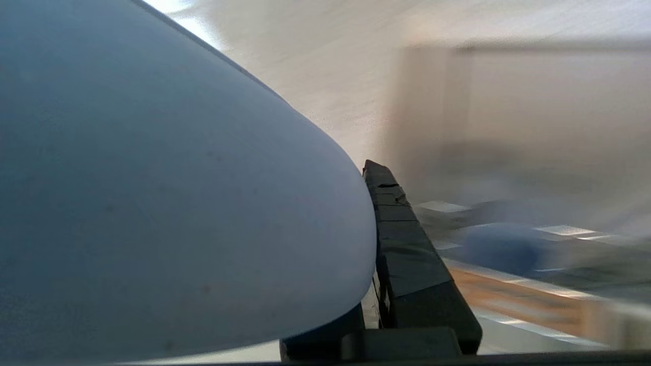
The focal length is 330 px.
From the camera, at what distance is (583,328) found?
353 mm

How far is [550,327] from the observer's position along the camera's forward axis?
14.45 inches

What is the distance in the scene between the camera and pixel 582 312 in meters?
0.354
